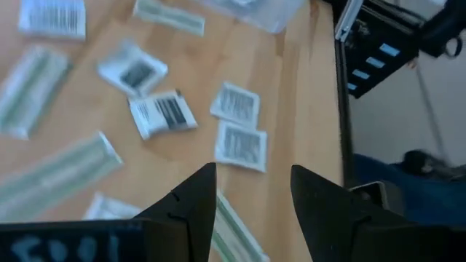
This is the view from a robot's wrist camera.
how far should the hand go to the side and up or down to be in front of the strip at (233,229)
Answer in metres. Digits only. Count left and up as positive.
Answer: (0.012, -0.100)
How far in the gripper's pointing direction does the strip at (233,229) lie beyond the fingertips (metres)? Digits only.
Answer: 0.074
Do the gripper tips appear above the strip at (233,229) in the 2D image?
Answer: yes
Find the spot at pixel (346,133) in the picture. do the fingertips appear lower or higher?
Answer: lower
